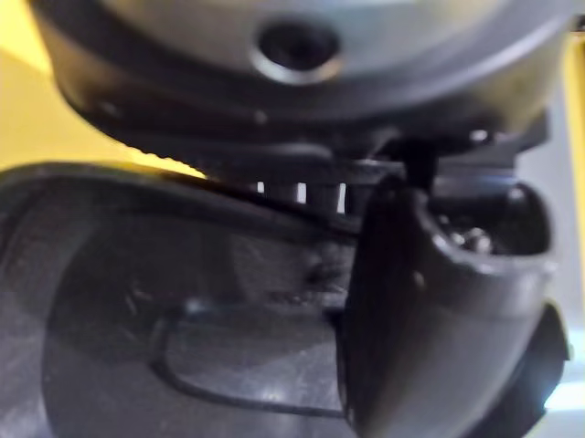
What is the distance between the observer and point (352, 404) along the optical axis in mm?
68

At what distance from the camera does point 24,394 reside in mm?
109

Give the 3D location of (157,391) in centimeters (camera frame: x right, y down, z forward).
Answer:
(-6.3, 6.9, 11.7)

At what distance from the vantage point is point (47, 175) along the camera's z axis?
7.9cm

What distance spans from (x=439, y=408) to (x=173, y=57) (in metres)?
0.080

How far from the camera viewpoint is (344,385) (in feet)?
0.235

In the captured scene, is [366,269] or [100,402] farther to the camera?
[100,402]

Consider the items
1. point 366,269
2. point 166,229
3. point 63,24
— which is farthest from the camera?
point 166,229

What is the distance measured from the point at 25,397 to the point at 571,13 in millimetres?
197

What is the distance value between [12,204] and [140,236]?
0.037 meters

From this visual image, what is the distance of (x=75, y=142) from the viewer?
15.0 centimetres

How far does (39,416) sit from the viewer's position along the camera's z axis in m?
0.113

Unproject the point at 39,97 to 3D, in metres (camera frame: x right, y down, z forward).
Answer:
(-0.134, -0.069, 0.134)

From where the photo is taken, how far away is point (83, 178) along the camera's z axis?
0.081 m

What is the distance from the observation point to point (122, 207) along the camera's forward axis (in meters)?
0.094

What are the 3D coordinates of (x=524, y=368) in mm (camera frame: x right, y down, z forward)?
(82, 50, 100)

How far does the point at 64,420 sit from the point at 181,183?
0.126 metres

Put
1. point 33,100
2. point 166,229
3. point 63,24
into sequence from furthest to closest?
point 33,100 → point 166,229 → point 63,24

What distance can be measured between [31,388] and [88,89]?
135 millimetres

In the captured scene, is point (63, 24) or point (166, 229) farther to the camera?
point (166, 229)

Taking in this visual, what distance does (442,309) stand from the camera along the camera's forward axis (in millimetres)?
44

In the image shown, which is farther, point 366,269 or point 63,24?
point 366,269
